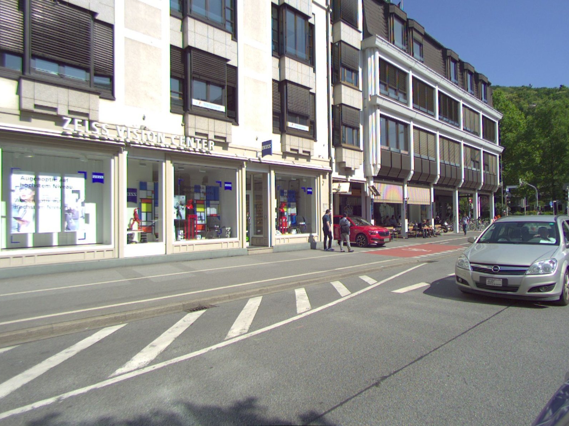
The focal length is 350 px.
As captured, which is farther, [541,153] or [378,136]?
[541,153]

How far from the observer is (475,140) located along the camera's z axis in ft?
99.7

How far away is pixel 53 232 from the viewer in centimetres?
1071

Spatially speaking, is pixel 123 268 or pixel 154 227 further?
pixel 154 227

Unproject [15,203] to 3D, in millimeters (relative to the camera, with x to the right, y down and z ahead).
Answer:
(-7199, -254, 9647)

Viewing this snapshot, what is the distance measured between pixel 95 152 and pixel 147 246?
3088 millimetres

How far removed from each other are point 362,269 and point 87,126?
350 inches

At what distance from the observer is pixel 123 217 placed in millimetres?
11330

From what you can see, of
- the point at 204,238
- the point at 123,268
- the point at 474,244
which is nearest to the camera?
the point at 474,244

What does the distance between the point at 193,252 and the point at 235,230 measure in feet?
7.24

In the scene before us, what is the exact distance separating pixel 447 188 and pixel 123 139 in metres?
24.5

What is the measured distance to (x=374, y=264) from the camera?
37.2 ft

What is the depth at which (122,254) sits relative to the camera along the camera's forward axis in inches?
424

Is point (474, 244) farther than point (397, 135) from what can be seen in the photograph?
No

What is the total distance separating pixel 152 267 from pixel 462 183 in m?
26.2

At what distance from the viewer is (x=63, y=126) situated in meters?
9.59

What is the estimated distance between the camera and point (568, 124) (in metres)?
68.9

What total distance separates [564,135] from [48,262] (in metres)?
90.2

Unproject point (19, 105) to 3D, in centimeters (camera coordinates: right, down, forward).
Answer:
(-686, -269, 927)

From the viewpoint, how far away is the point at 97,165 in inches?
456

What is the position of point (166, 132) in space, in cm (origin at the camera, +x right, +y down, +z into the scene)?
(-393, -262, 1192)

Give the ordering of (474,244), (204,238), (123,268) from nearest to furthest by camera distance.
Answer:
(474,244)
(123,268)
(204,238)

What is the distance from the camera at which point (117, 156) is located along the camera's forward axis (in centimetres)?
1079
